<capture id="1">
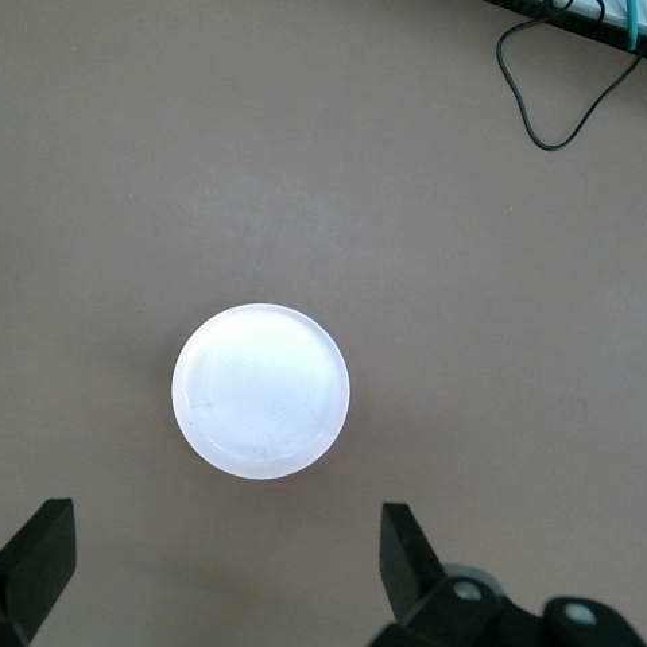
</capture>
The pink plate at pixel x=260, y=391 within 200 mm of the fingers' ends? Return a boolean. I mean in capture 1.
False

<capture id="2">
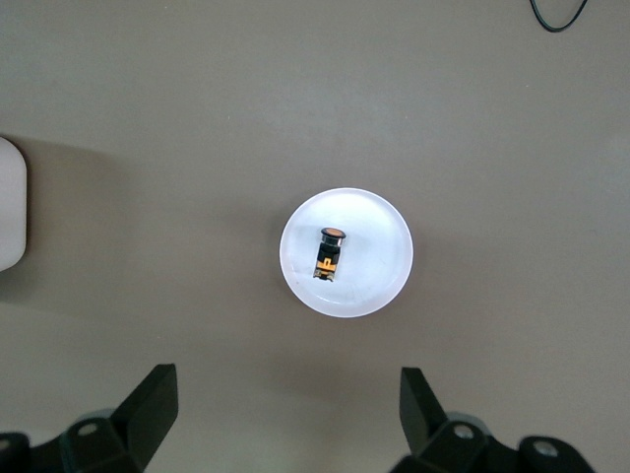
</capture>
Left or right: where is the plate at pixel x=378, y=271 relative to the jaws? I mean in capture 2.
I'd say right.

